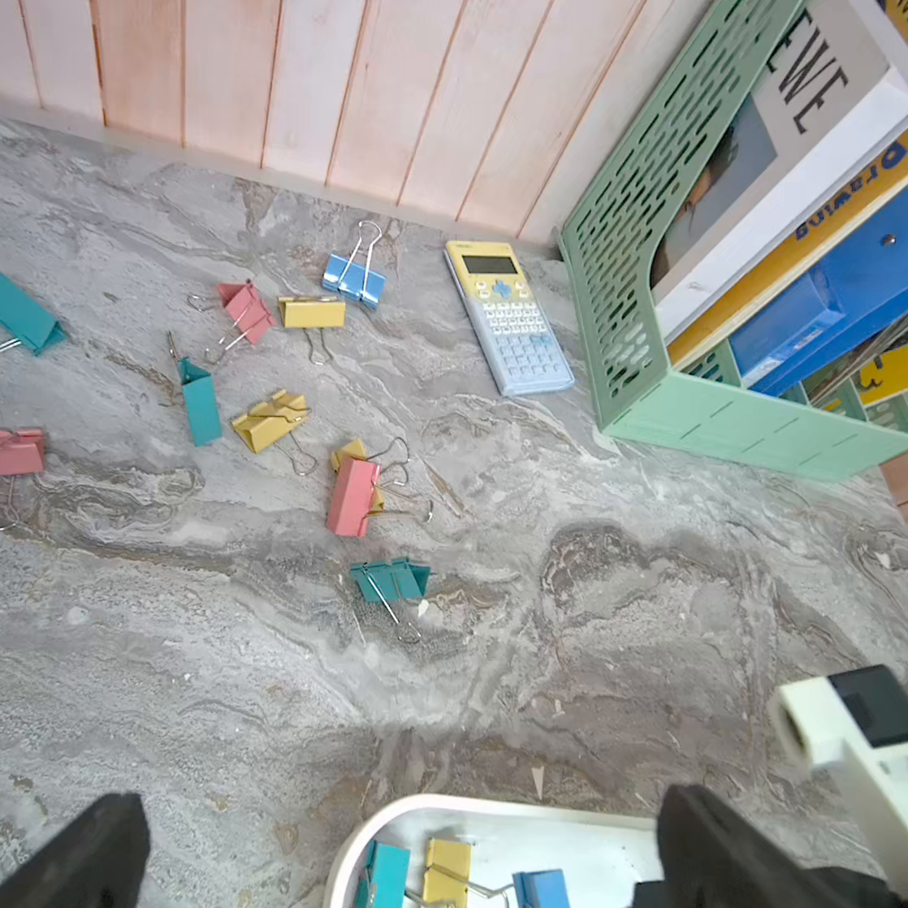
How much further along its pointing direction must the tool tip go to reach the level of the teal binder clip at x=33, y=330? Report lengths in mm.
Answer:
Still 309 mm.
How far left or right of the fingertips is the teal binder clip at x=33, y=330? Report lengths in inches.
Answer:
It comes to 9.6 in to the left.
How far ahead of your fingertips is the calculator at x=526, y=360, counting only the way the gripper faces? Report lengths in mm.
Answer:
About 433 mm.
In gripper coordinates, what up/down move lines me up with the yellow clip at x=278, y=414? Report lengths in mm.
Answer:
Go 36 mm down.
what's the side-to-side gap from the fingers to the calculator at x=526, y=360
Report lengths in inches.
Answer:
Looks like 4.5 in to the right.
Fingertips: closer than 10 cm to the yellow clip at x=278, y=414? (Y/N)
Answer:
N
